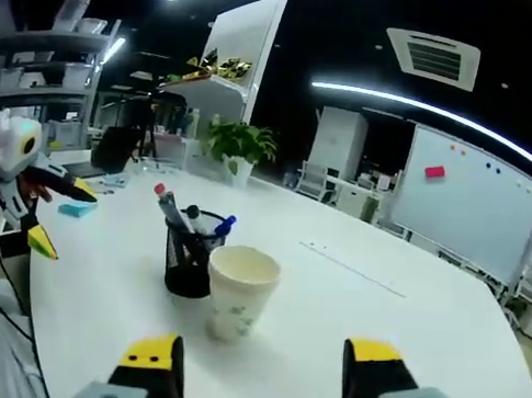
<question>After a quarter turn counterclockwise, is the paper cup below or above the curved light strip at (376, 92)?
a. above
b. below</question>
<answer>b. below</answer>
<question>With +z pointing forward from the camera, does the paper cup have the greater z coordinate compared with the potted plant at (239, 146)?
a. no
b. yes</question>
<answer>a. no</answer>
<question>Should a centred tool travel towards or away from the right side of the frame to grab the curved light strip?
a. towards
b. away from</question>
<answer>a. towards</answer>
<question>If a depth cutoff kept only the closer of the curved light strip and the potted plant, would the curved light strip be cut out?
a. no
b. yes</question>
<answer>b. yes</answer>
<question>If you moved straight from the lens to each object at the same pace, which trip, to the paper cup or the curved light strip, would be slower?
a. the curved light strip
b. the paper cup</question>
<answer>a. the curved light strip</answer>
<question>If the photo were rotated 90 degrees clockwise, which would be further left: the paper cup or the potted plant?
a. the potted plant
b. the paper cup</question>
<answer>b. the paper cup</answer>
